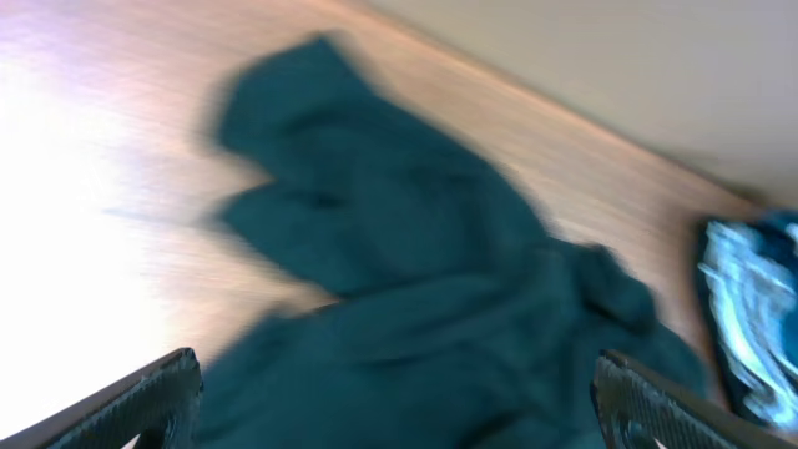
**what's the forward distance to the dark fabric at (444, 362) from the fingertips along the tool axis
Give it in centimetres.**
roughly 16.0 centimeters

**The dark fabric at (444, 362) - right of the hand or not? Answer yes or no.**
yes

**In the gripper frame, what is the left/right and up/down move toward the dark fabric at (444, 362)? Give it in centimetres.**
right 3.5 centimeters; down 15.7 centimeters

